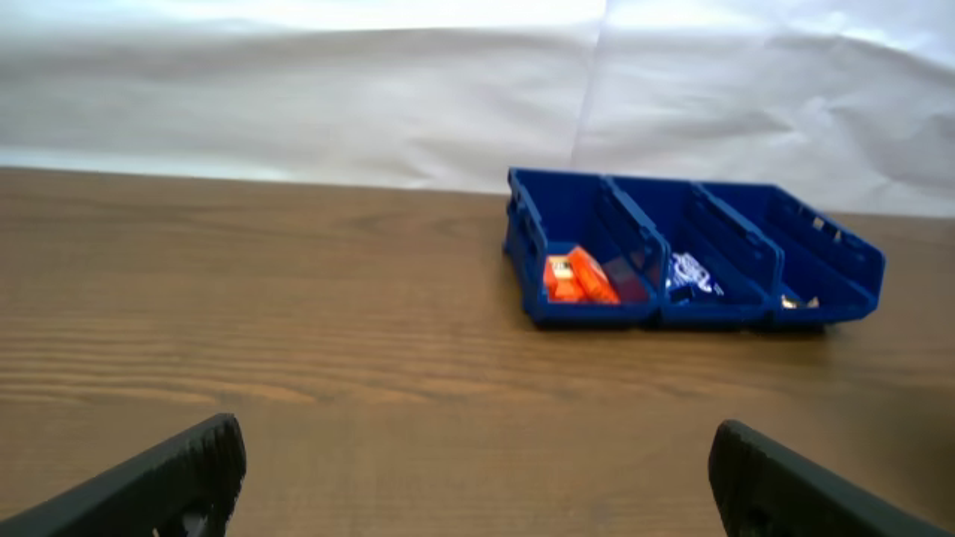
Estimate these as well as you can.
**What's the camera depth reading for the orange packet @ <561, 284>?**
~42.4 cm.

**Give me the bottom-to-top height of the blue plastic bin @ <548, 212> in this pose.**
~8.3 cm.

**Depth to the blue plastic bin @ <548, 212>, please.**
~49.8 cm.

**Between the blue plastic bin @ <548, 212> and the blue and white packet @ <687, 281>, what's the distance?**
~15.2 cm.

